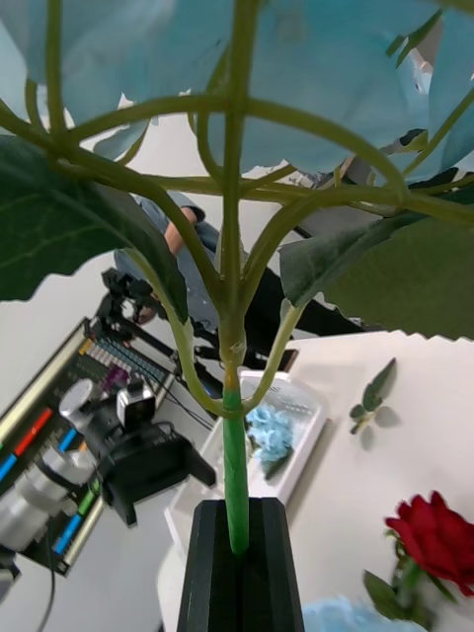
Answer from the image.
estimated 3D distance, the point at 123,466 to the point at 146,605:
244 cm
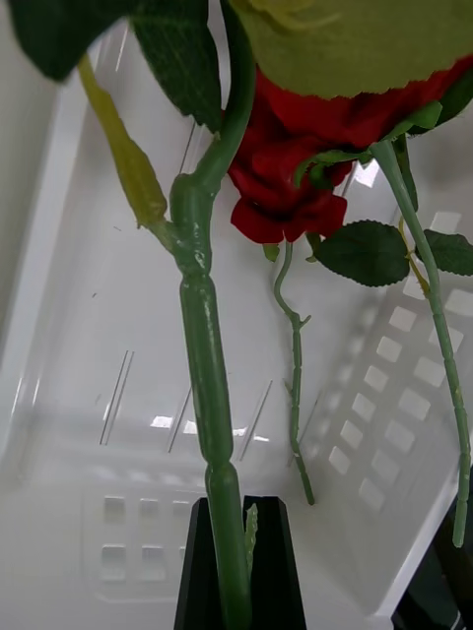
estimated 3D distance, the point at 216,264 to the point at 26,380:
14 cm
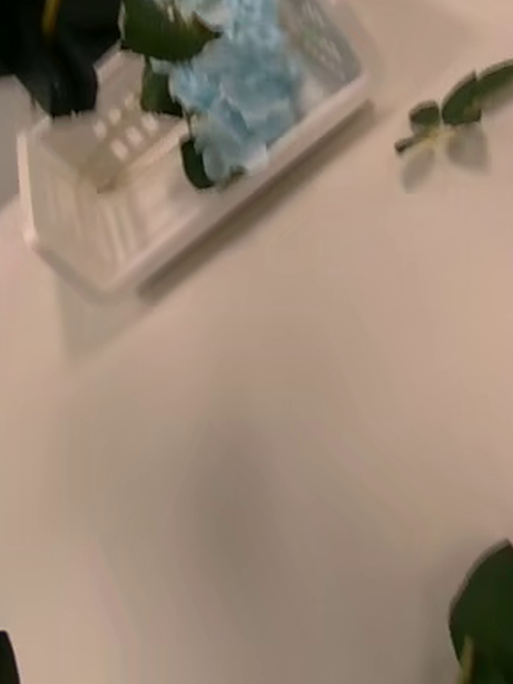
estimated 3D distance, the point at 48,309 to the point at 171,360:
25 cm
